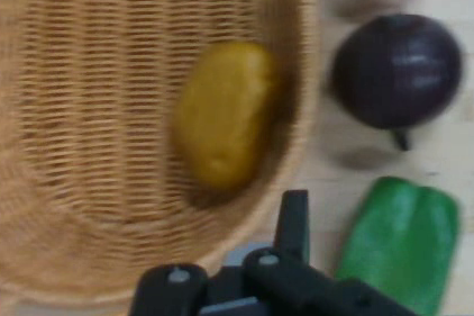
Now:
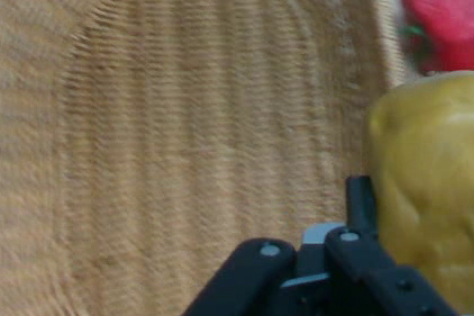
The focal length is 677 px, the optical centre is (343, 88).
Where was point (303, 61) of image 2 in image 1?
out of view
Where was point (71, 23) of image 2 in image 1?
out of view
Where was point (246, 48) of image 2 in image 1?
out of view
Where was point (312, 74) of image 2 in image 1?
out of view
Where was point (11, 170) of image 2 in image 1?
out of view
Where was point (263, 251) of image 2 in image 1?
on the gripper
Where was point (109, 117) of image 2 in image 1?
out of view
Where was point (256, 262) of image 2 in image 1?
on the gripper
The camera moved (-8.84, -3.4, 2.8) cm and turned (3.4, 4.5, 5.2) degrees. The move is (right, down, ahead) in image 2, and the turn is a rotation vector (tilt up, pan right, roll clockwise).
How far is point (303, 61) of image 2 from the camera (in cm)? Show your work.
Same point in image 1: out of view, so can't triangulate
Depth: about 44.9 cm
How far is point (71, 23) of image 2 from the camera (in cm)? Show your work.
Same point in image 1: out of view, so can't triangulate
Depth: about 45.7 cm
